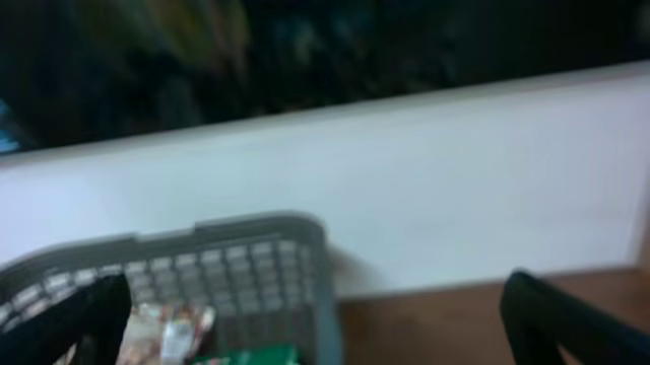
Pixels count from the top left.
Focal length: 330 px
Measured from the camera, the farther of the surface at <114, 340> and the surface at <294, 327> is the surface at <294, 327>.
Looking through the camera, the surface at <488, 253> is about 64.8 cm away.
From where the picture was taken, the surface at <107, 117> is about 58.6 cm away.
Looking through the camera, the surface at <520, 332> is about 8.6 cm away.
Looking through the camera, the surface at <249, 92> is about 56.7 cm away.
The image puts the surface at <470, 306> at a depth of 61.2 cm.
